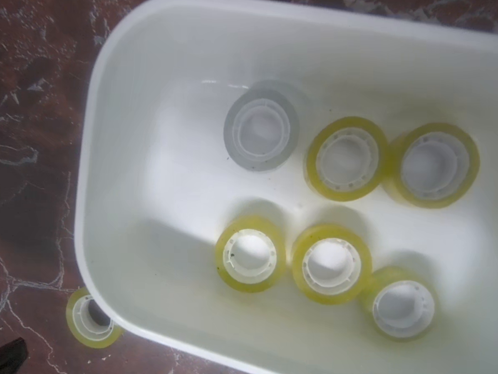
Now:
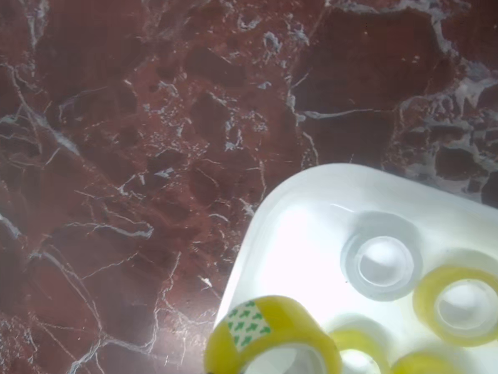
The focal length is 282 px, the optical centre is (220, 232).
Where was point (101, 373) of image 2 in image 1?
[17, 320]
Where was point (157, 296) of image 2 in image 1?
[56, 226]
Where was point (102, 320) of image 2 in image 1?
[7, 263]
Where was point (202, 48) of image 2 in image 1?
out of view
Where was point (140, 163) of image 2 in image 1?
[10, 80]
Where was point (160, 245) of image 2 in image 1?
[48, 168]
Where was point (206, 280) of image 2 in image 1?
hidden
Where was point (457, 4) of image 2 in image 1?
out of view
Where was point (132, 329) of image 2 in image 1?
[38, 267]
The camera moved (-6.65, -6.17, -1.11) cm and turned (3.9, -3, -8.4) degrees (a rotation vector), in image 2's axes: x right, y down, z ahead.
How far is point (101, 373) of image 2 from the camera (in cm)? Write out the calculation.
Match in image 1: (17, 320)
Lens distortion: small, but non-square pixels can throw off triangulation
Estimated depth ~ 27.2 cm
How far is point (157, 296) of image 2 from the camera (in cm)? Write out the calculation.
Match in image 1: (56, 226)
Lens distortion: small
Without the rotation = (56, 226) rotated by (-3.9, 3, 8.4) degrees = (77, 223)
Parallax in x = 77 - 157 = -80 px
Pixels from centre = 77 - 220 = -143 px
Depth = (focal length * move right - pixels from centre * move ahead) / parallax = (282 * (-6.65) - (-143) * (-1.11)) / (-80) = (-1875.3 - 158.73) / (-80) = -2034.03 / (-80) = 25.4 cm
